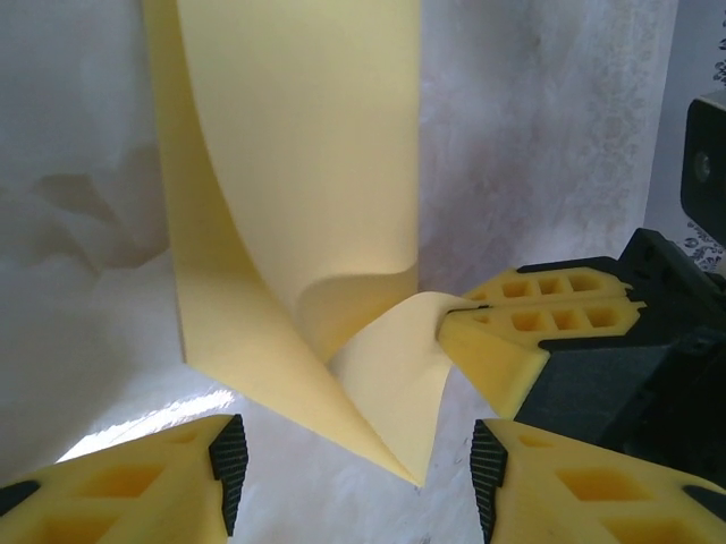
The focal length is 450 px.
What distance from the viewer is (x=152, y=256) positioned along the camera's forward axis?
0.330 ft

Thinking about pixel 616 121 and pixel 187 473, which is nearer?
pixel 187 473

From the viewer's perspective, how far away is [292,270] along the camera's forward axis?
0.132m

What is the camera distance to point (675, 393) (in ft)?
0.470

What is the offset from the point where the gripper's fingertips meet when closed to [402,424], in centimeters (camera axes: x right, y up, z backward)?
(1.9, -2.8, -9.4)

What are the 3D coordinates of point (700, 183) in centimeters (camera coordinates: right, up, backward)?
(11.5, 3.1, -14.7)

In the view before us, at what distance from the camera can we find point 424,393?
19.4cm

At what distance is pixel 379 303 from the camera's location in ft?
0.544

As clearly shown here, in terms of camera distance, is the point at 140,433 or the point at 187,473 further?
the point at 140,433

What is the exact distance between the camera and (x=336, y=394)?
155 mm

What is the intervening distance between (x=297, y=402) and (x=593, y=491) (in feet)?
0.298

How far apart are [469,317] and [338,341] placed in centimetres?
4.8

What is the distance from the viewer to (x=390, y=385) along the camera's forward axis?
0.177 metres

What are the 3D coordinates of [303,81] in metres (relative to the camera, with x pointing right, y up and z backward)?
(-0.015, 0.054, -0.124)

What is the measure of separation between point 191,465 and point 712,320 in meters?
0.154

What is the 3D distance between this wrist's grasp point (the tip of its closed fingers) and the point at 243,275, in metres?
0.053

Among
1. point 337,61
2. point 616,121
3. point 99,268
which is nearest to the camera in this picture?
point 99,268

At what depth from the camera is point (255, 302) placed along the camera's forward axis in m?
0.124

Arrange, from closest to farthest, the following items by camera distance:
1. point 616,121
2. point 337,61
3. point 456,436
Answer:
1. point 337,61
2. point 456,436
3. point 616,121

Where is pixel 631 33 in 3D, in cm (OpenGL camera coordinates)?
(22.8, 20.1, -36.5)

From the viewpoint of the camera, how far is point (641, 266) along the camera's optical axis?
6.86 inches

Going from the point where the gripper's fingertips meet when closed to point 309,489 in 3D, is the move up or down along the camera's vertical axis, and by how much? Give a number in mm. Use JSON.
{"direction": "down", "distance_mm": 39}

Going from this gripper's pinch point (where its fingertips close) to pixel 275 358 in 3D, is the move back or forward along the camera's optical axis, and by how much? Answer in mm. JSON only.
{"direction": "forward", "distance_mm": 38}

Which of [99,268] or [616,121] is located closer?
[99,268]

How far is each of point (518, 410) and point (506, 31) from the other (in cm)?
17.1

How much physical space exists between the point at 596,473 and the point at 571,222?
0.942ft

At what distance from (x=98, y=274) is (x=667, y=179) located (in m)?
0.682
